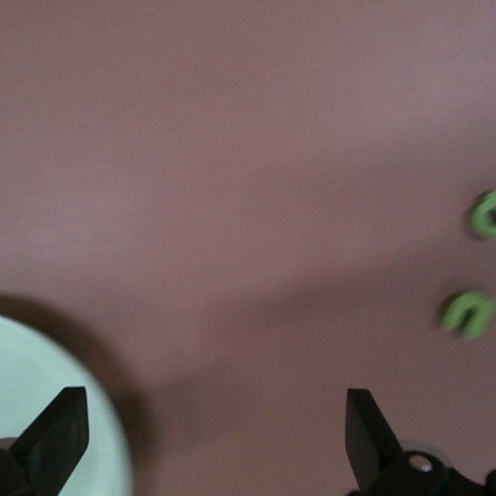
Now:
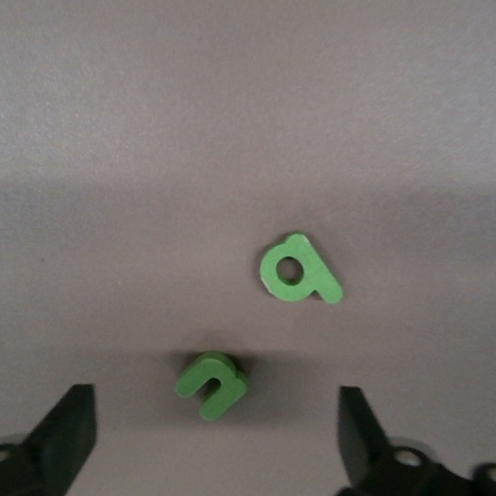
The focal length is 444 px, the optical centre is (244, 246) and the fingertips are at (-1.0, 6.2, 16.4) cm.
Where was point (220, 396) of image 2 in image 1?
[479, 318]
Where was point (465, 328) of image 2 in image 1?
out of view
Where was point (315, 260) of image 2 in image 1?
out of view
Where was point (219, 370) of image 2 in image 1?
[475, 298]
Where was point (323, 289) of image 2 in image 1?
out of view
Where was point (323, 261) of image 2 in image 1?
out of view
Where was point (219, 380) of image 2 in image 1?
[474, 307]
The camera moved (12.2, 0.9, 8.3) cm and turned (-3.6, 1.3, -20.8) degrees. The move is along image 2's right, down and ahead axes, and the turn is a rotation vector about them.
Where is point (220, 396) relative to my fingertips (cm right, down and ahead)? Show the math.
Same point in image 1: (479, 318)
Lens distortion: small
Without the rotation = (479, 318) rotated by (3.6, -1.3, 20.8) degrees = (429, 364)
Shift in x = 429 − 220 = 209 px
Pixels from centre = 429 − 244 = 185 px
Depth = (focal length × move right − pixels from centre × move ahead) / shift = (444 × 12.2 − 185 × 8.3) / 209 = (5416.8 − 1535.5) / 209 = 3881.3 / 209 = 18.6 cm
Right of the camera = (x − centre x) × depth / focal length = (220 − 244) × 18.6 / 444 = -1.0 cm
Down from the camera = (y − centre y) × depth / focal length = (396 − 246) × 18.6 / 444 = 6.3 cm
Offset = (right, down, depth) − fingertips = (-1.0, 6.3, 18.6) − (-1.0, 6.2, 16.4) = (0.0, 0.1, 2.2) cm
Would the fingertips close on that exact spot? no
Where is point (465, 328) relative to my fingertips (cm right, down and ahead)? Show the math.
Same point in image 1: out of view, so can't triangulate
Depth ≈ 18.1 cm
Right of the camera = (x − centre x) × depth / focal length = (465 − 244) × 18.1 / 444 = 9.0 cm
Down from the camera = (y − centre y) × depth / focal length = (328 − 246) × 18.1 / 444 = 3.3 cm
Offset = (right, down, depth) − fingertips = (9.0, 3.3, 18.1) − (-1.0, 6.2, 16.4) = (10.0, -2.9, 1.7) cm
Would the fingertips close on that exact spot? no
